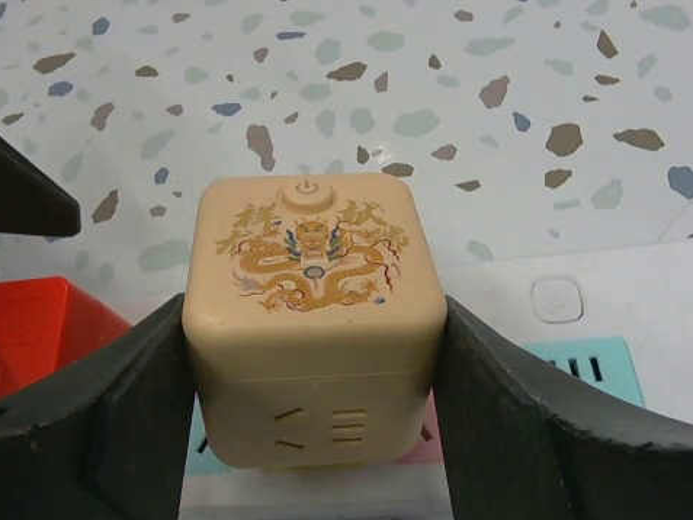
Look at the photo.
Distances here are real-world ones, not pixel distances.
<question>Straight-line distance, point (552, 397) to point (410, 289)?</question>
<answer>Approximately 4.4 cm.</answer>
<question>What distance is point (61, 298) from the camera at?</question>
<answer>Approximately 14.7 cm.</answer>
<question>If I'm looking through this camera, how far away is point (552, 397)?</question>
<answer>Approximately 8.3 cm.</answer>
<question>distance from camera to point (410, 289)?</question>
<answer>Approximately 12.1 cm.</answer>
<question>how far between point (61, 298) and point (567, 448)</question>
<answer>Approximately 13.0 cm.</answer>
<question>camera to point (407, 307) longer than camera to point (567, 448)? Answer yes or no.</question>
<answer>Yes.</answer>
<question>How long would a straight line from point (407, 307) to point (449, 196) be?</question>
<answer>Approximately 13.9 cm.</answer>
